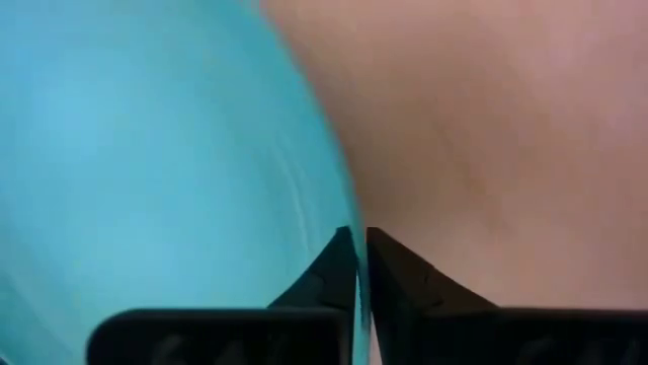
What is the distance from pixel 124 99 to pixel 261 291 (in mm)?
95

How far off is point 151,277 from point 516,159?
0.156 metres

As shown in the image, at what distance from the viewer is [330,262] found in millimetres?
78

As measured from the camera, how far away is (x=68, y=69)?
132 millimetres

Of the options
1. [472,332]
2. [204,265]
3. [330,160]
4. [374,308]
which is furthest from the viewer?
[204,265]

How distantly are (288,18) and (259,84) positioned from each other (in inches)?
0.91

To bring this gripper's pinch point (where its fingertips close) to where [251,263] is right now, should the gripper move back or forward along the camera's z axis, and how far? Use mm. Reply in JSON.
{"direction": "forward", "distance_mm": 26}

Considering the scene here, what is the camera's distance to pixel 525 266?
105 mm

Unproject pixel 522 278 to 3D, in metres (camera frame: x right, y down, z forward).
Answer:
(0.065, 0.031, 0.106)

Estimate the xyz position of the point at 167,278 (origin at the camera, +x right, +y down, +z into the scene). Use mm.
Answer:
(-72, 43, 149)

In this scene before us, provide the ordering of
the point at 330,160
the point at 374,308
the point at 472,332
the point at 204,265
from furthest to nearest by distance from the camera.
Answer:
1. the point at 204,265
2. the point at 330,160
3. the point at 374,308
4. the point at 472,332

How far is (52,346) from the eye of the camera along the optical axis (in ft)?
0.575

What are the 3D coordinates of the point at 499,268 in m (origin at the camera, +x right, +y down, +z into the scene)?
(0.057, 0.028, 0.107)

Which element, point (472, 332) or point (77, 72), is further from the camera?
point (77, 72)

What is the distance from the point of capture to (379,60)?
9.8cm

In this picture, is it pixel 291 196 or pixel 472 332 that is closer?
pixel 472 332

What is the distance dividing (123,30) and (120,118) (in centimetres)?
3.3

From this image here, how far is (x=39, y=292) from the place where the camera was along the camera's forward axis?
0.550ft

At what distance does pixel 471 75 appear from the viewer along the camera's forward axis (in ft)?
0.302

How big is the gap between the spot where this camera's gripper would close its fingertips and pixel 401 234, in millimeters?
16

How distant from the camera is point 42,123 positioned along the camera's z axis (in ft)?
0.465

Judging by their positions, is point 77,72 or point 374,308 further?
point 77,72

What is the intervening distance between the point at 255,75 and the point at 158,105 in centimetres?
4.4

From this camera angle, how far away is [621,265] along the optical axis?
0.316ft

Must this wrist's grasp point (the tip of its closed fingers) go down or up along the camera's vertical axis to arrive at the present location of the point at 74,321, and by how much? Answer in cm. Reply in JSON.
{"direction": "down", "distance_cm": 5.3}

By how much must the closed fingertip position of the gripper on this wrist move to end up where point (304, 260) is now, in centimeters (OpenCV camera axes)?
(-1.9, 1.1, 2.0)

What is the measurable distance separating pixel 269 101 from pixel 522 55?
77mm
